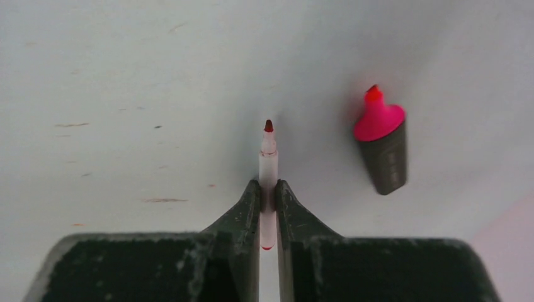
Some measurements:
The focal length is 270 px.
Prompt: Quick one: lateral offset from the jaws to the pen at (269, 152) in cm?
Response: Right by 0.1 cm.

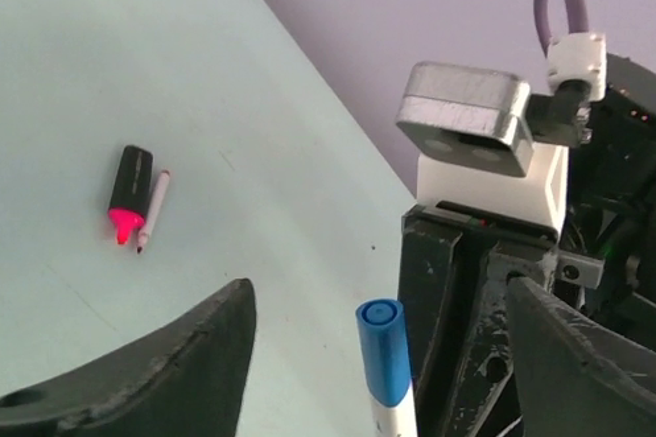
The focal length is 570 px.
Prompt: Quick one: lateral offset from the jaws to the thin white pen at (163, 177)?
a. right by 18.9 cm
b. left by 18.9 cm
Response: b. left by 18.9 cm

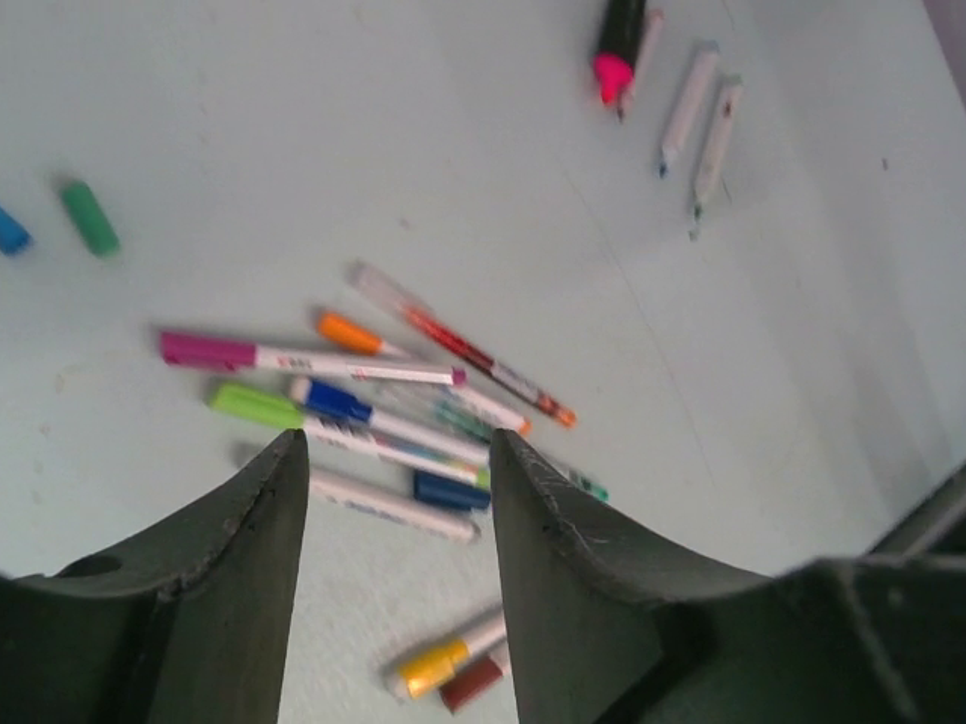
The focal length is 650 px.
Prompt: Quick one: lateral offset from the jaws to the blue-capped pen at (319, 395)?
a. left by 3.9 cm
b. right by 3.9 cm
Response: a. left by 3.9 cm

